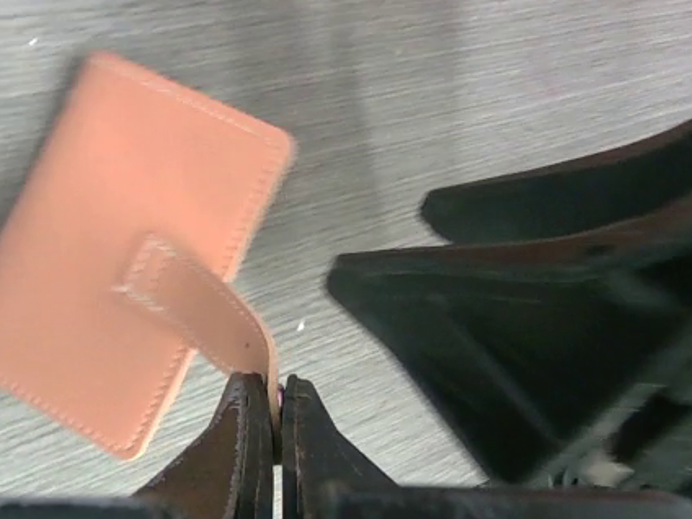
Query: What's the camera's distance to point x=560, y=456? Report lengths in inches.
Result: 5.9in
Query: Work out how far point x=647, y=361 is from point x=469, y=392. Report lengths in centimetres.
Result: 4.8cm
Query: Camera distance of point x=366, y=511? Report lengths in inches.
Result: 1.3in
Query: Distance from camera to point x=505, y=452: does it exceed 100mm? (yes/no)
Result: Yes
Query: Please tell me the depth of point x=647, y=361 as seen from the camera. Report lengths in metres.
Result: 0.134m
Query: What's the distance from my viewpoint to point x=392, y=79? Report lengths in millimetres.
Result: 278mm
